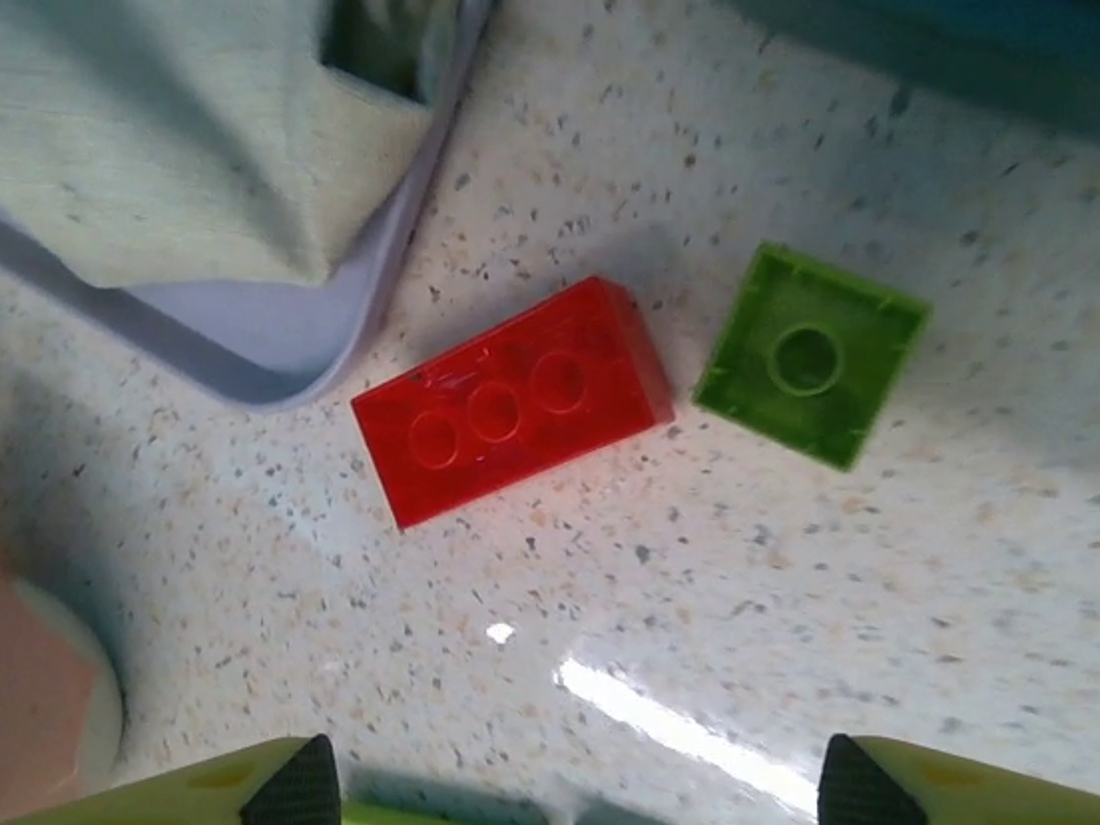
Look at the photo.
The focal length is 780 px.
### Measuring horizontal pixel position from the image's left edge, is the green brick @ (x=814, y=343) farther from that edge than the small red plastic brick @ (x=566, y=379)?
yes

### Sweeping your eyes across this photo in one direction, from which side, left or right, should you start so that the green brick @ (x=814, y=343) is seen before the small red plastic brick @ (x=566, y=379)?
right

